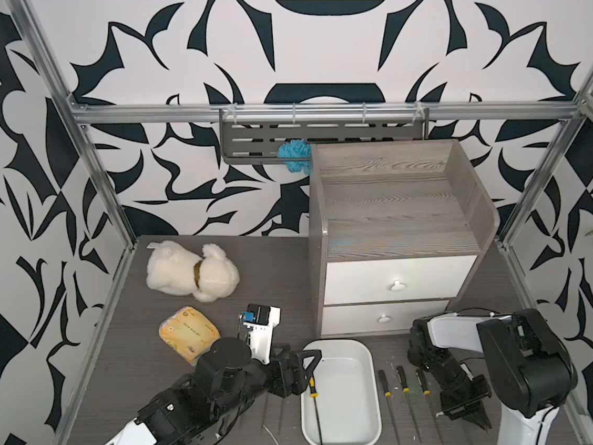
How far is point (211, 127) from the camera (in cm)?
98.9
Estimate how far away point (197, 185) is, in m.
1.128
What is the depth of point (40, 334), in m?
0.864
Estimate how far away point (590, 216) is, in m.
0.929
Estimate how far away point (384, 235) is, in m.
0.804
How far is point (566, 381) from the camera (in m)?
0.540
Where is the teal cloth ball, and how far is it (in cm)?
(297, 154), 92.1 cm
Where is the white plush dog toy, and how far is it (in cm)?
(172, 269), 99.9 cm
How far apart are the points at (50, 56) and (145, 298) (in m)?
0.579
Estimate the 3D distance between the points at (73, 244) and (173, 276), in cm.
25.2
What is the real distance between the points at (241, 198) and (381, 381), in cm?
63.4
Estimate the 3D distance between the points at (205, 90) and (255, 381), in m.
0.687
